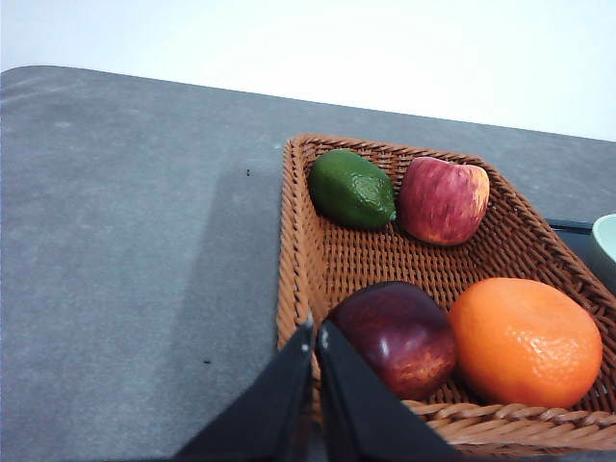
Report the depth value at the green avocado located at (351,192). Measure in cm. 35.0
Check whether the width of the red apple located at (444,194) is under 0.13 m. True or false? True.
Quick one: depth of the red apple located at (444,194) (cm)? 33.5
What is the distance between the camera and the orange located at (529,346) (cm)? 21.0
